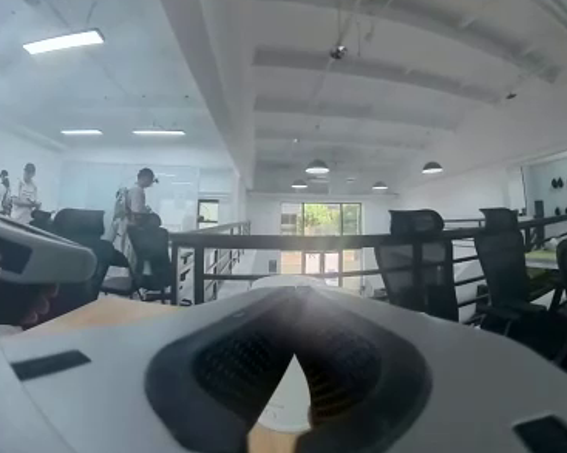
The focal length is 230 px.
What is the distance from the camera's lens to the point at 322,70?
3.219m

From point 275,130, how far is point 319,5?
3.868 meters

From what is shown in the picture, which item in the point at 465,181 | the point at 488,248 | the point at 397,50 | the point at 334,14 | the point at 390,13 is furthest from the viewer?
the point at 465,181

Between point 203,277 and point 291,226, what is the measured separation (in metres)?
5.162

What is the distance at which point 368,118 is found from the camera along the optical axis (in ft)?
15.198

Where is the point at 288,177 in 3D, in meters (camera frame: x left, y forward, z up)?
(-0.122, 6.431, 1.376)

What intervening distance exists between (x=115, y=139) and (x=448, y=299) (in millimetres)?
7045

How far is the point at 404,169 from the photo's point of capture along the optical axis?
6.381 m

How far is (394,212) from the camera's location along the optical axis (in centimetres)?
119.9

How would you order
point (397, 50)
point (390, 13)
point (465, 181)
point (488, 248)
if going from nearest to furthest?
1. point (488, 248)
2. point (390, 13)
3. point (397, 50)
4. point (465, 181)

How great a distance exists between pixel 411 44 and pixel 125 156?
21.786ft

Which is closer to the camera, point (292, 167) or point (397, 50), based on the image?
point (397, 50)

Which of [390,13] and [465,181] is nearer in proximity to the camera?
[390,13]

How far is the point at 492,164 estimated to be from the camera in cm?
410.2

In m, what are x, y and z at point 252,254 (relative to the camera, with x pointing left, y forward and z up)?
(0.907, 6.999, -0.828)

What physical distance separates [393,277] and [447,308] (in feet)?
1.266

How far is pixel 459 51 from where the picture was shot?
2373 millimetres

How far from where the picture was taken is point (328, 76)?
351.3 cm

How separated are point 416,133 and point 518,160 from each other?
2657mm

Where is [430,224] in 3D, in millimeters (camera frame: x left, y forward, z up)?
(-828, 1196, -23)

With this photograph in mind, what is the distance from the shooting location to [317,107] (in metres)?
4.552

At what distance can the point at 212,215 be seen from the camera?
18.328 ft

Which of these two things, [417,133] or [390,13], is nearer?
[390,13]
